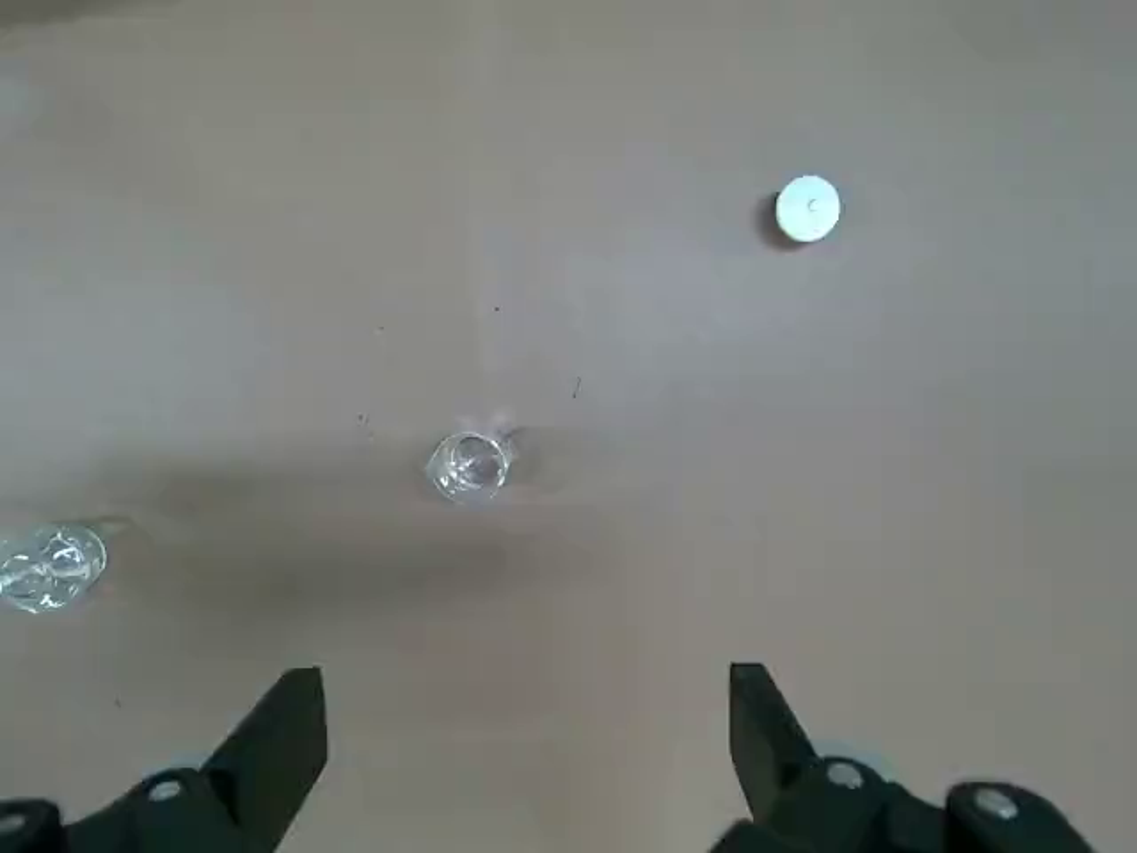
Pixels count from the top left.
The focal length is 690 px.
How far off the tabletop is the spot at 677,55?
It's 0.0 inches up.
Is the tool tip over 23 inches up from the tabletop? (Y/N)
N
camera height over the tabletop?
The camera is at 24.0 inches.
